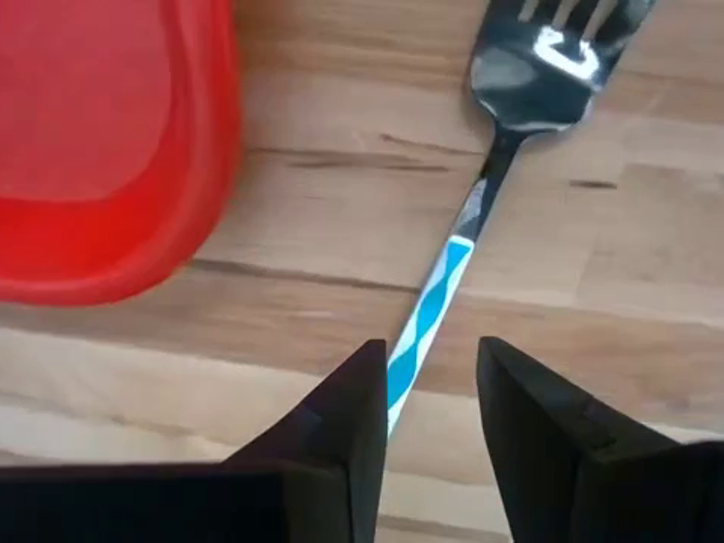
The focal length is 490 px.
In the real scene, the spot at pixel column 404, row 400 and the spot at pixel column 518, row 427 are separated by ten centimetres, point to point.
The camera sees the spot at pixel column 592, row 423 at a depth of six centimetres.
Measured from the camera, the farther of the spot at pixel column 24, row 213 and the spot at pixel column 404, row 400 is the spot at pixel column 404, row 400.
The distance from the camera to the spot at pixel column 284, row 24 is eleven centimetres.
The spot at pixel column 656, row 113 lies at a distance from the spot at pixel column 592, row 423 of about eight centimetres.
The z-distance from the camera to the spot at pixel column 720, row 242 is twelve centimetres.
The depth of the spot at pixel column 656, row 113 is ten centimetres.
The image puts the spot at pixel column 518, row 427 at a depth of eight centimetres.
